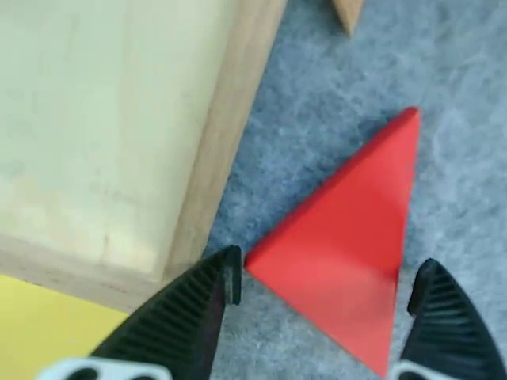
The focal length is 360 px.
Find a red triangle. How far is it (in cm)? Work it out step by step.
Pixel: (329, 259)
Edges: (279, 225), (402, 242)
Apparent span = √((402 - 279)² + (242 - 225)²) = 124 px
Physical span ≈ 3.7 cm
Depth = focal length × physical span / apparent span = 360 × 3.7 / 124 = 10.7 cm
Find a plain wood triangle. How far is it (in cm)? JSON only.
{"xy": [352, 13], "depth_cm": 8.5}
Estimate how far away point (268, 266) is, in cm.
11.2
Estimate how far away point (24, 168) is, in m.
0.108
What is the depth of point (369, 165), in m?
0.098
